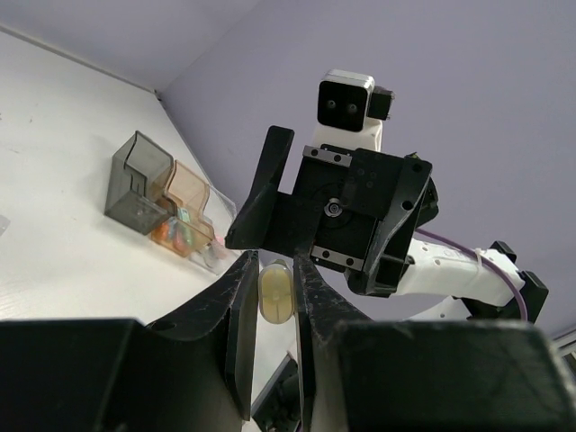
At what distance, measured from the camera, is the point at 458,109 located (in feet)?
2.445

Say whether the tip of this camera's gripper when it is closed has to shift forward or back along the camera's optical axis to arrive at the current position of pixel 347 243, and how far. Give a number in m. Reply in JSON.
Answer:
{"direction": "forward", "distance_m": 0.138}

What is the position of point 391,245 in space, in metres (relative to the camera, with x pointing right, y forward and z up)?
(0.075, 0.262, -0.018)

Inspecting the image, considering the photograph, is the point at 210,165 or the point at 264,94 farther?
the point at 210,165

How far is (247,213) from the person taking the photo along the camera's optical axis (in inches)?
8.98

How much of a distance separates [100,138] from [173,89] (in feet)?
1.357

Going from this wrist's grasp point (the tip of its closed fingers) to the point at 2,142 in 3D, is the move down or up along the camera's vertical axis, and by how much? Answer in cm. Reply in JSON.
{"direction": "up", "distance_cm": 11.1}

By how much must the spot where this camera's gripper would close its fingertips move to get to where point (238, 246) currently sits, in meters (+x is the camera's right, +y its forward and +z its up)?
(-0.027, 0.075, 0.000)

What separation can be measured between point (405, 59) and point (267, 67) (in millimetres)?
324

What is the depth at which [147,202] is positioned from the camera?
49.7cm

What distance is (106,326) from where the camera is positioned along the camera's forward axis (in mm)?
34

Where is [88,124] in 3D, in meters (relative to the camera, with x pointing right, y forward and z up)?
(-0.338, 0.585, 0.162)

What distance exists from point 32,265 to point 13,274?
0.023 m

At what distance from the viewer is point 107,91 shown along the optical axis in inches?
27.53

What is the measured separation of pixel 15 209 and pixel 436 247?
494 millimetres

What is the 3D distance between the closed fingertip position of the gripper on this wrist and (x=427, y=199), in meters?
0.239

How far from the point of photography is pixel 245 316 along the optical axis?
8.1cm

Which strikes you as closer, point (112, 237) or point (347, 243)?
point (347, 243)

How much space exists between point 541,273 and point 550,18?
0.506 meters

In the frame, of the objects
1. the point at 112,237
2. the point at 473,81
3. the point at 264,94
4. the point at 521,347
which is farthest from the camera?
the point at 264,94

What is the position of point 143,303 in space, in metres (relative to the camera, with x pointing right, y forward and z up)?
(-0.196, 0.468, -0.110)

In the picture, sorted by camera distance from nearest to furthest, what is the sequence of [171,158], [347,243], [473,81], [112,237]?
1. [347,243]
2. [112,237]
3. [171,158]
4. [473,81]

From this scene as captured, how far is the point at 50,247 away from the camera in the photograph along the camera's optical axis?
39.8 centimetres

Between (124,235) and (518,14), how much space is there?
0.844m

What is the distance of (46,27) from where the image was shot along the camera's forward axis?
2.009ft

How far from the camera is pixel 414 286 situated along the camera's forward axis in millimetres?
412

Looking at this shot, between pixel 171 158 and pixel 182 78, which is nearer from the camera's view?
pixel 171 158
